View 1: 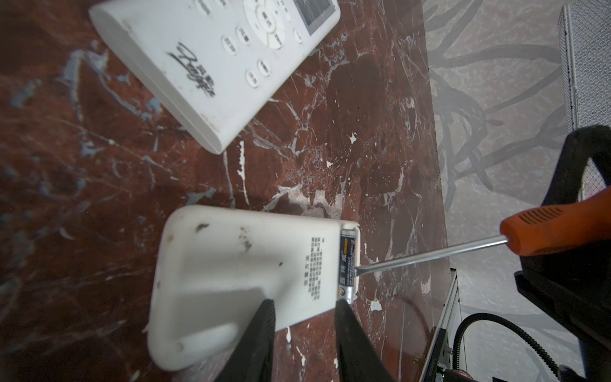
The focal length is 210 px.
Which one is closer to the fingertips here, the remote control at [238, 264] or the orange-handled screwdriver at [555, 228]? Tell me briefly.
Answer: My pick is the remote control.
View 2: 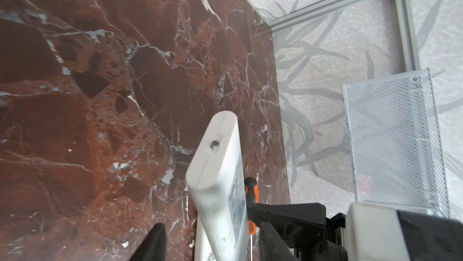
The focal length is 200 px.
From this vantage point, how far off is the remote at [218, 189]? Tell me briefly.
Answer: Its depth is about 9.4 centimetres.
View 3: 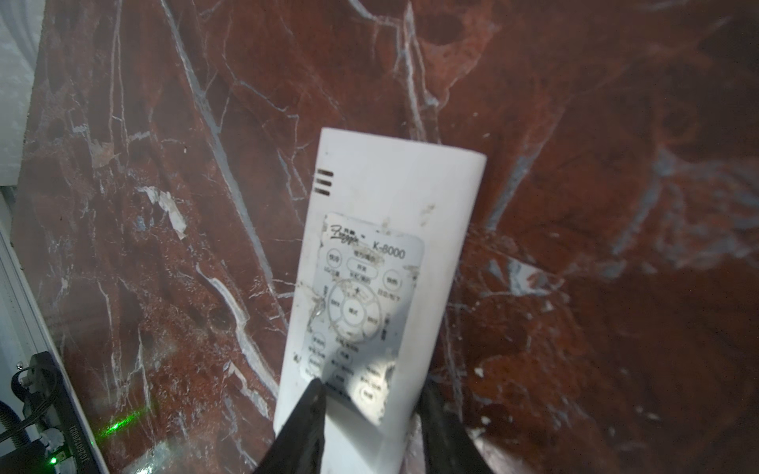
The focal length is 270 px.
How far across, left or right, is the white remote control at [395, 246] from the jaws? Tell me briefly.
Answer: My estimate is 0.9 centimetres right.
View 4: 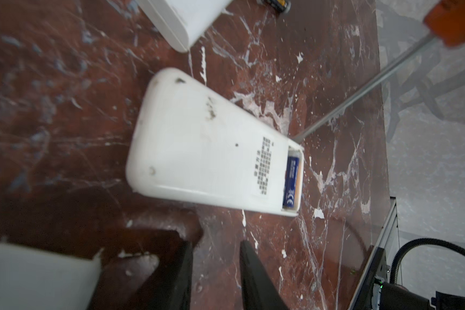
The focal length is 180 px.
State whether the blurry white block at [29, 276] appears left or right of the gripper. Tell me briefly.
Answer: Hmm, left.
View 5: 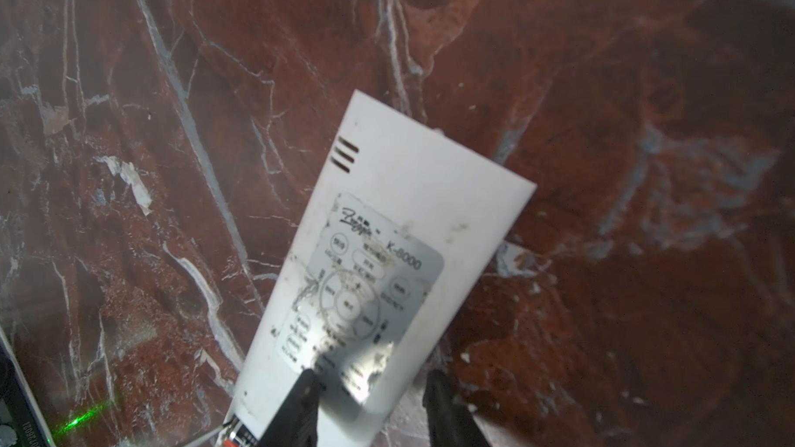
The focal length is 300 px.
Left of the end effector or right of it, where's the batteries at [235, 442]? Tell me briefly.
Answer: Left, judging by the image.
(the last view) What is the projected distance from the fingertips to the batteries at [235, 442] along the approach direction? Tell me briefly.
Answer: That'd be 0.6 centimetres.
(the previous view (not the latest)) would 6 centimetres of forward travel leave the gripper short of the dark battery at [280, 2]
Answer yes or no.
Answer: Yes.
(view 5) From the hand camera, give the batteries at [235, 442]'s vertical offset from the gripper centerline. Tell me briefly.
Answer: It's 4.3 centimetres down.
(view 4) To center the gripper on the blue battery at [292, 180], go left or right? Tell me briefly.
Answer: Right for the blue battery at [292, 180].
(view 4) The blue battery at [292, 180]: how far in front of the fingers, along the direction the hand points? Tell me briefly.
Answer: Approximately 4.3 centimetres.
